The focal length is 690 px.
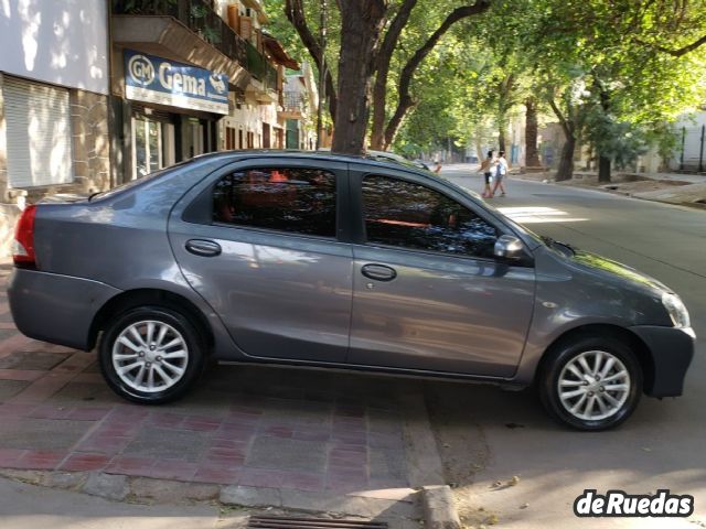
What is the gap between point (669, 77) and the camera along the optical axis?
18172mm

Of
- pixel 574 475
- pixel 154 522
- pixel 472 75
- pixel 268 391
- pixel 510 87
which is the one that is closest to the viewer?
pixel 154 522

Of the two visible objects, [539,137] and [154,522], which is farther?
[539,137]

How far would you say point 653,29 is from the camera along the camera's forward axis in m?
15.9

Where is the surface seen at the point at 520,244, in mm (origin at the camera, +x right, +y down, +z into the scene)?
(1062, -130, 4379)

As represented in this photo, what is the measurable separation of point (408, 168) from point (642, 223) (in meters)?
14.5

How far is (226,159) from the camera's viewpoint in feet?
15.0

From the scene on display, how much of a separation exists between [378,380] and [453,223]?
1.55m

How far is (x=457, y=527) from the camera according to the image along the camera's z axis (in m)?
3.23

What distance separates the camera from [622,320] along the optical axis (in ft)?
14.4

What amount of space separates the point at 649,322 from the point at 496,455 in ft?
4.29

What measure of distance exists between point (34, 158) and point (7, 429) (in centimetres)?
798

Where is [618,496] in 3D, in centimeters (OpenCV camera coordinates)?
(143, 125, 372)

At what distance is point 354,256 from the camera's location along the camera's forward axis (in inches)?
171

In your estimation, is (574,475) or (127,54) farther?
(127,54)

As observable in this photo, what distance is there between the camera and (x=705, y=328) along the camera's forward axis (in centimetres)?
725

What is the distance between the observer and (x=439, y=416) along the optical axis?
4844 millimetres

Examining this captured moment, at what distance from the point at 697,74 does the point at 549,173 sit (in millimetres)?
27565

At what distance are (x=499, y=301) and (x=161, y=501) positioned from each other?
7.49 feet

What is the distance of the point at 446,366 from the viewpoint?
4430 mm

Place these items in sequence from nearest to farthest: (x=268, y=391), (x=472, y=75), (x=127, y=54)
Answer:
(x=268, y=391)
(x=127, y=54)
(x=472, y=75)

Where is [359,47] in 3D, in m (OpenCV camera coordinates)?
(0.08, -3.02, 9.60)

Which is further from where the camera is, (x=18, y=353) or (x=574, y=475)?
(x=18, y=353)
